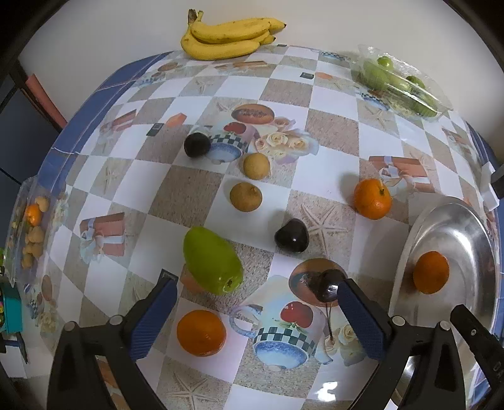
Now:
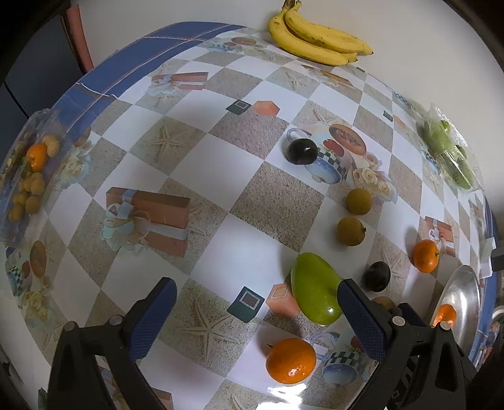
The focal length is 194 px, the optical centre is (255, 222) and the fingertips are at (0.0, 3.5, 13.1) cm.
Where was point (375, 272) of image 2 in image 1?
[282, 231]
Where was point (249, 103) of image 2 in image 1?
[163, 123]
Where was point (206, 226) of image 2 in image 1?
[134, 229]
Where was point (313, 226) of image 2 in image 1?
[213, 204]
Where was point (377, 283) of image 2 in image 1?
[293, 243]
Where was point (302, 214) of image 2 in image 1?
[202, 197]
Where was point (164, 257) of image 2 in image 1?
[113, 259]
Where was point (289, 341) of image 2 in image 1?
[194, 313]
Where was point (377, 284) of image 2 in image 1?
[293, 243]
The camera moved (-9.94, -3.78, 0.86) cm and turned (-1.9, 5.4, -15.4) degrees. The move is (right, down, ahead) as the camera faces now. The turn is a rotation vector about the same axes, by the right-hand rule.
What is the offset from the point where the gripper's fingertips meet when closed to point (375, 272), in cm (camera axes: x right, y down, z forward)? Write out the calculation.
Same point in image 1: (282, 231)
Lens distortion: too large to triangulate
Depth ≈ 13.9 cm
Right of the camera ≈ 10.3 cm
Down from the camera ≈ 4.3 cm
Offset = (right, down, depth) - fingertips = (10.3, 4.3, 13.9) - (0.0, 3.5, 13.1) = (10.3, 0.8, 0.8) cm
Between the fingers? no
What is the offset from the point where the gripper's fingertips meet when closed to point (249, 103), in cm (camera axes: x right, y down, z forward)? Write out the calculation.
Same point in image 1: (163, 123)
Lens distortion: too large to triangulate
Depth ≈ 19.7 cm
Right of the camera ≈ -0.6 cm
Down from the camera ≈ -13.9 cm
Offset = (right, down, depth) - fingertips = (-0.6, -13.9, 19.7) - (0.0, 3.5, 13.1) = (-0.6, -17.4, 6.6) cm
Between the fingers? no
